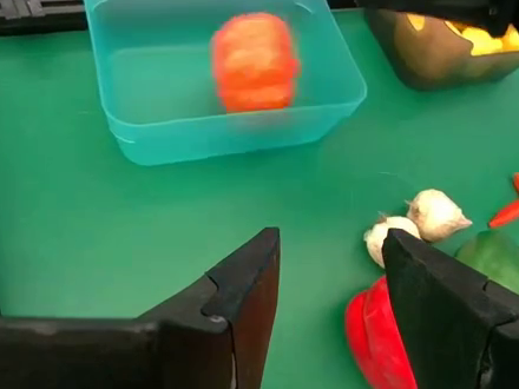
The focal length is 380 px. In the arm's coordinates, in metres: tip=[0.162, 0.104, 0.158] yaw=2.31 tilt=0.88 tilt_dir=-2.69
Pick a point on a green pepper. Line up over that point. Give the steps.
Green pepper: at (514, 265)
Where the gripper would land: (221, 322)
Offset right in the image ≈ 0.188 m
Offset up in the image ≈ 0.036 m
Image right, in the arm's axes = (cos(yaw), sin(yaw)) = (cos(2.31), sin(2.31)) = (-0.674, 0.739)
Image up, in the arm's axes = (-sin(yaw), cos(yaw)) = (-0.739, -0.674)
Move = offset right * image right + offset up * image up = 0.188 * (-0.674, 0.739) + 0.036 * (-0.739, -0.674) = (-0.153, 0.115) m
Goal = tip + move = (0.162, 0.104) + (-0.153, 0.115) = (0.009, 0.219) m
Distance to move = sqrt((-0.153)^2 + 0.115^2) = 0.191 m
Already lined up (within 0.02 m)? 0.191 >= 0.02, so no
